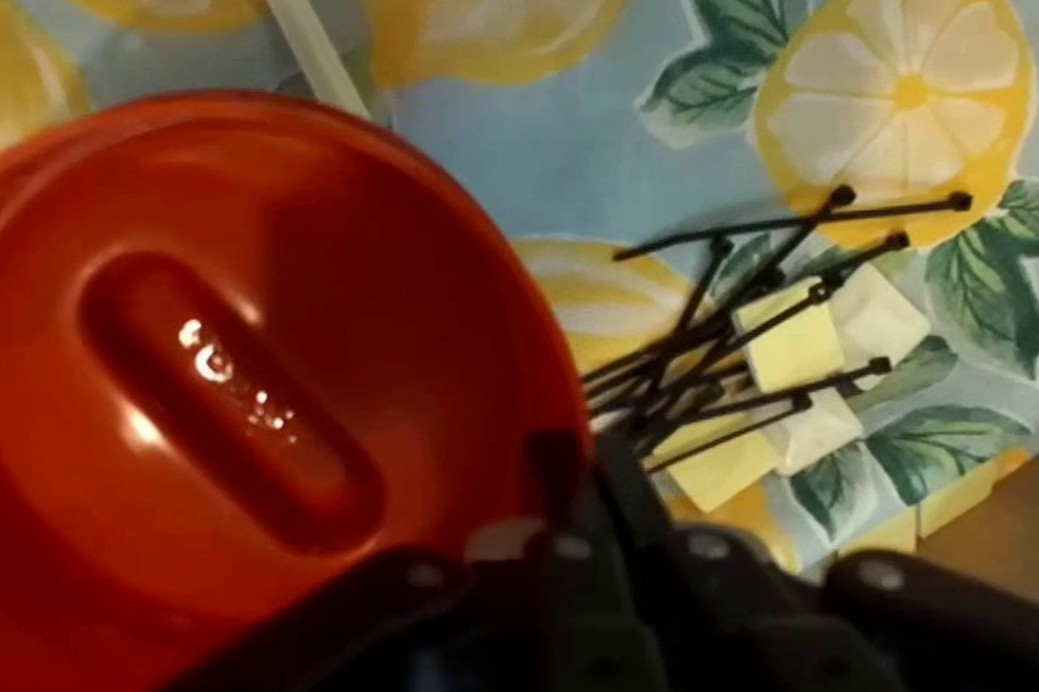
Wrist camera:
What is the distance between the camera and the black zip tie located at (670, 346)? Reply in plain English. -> It's roughly 0.270 meters from the lens.
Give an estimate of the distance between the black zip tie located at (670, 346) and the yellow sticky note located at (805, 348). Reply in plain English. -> I'd say 0.034 meters.
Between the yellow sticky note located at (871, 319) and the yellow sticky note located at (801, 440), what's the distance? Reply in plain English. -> It's about 0.037 meters.
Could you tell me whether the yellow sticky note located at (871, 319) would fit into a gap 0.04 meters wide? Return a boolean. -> True
